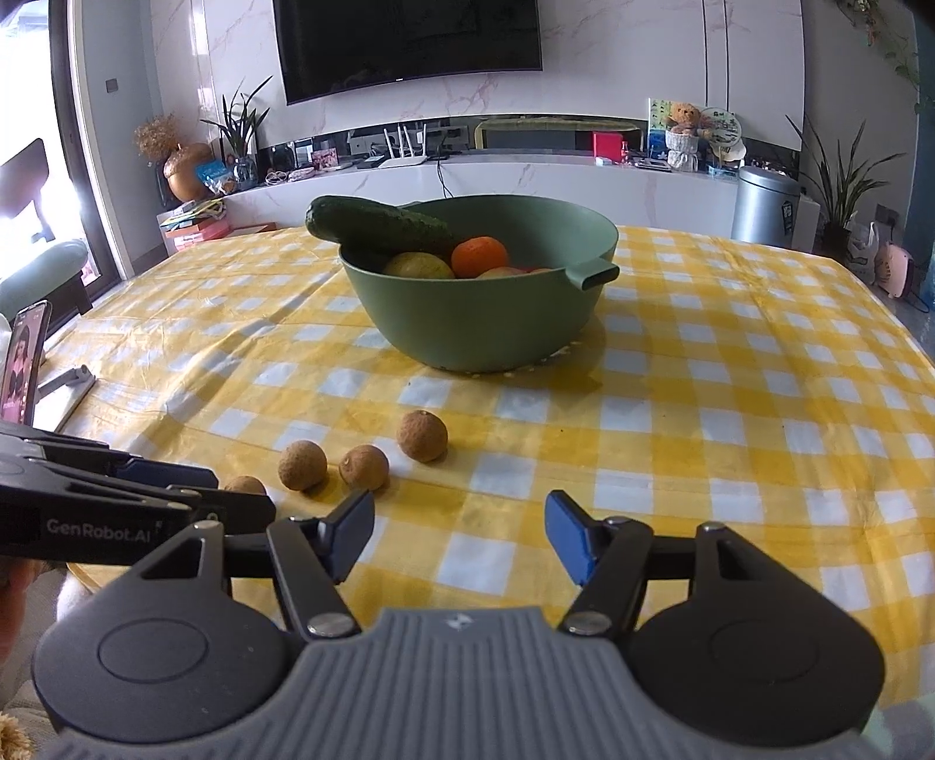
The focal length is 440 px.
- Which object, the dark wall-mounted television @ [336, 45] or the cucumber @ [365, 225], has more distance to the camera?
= dark wall-mounted television
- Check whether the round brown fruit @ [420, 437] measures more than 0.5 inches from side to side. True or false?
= true
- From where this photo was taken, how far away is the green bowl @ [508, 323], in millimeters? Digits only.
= 240
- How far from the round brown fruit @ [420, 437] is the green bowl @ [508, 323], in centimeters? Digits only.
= 7.9
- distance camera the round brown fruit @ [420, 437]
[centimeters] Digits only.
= 22.1
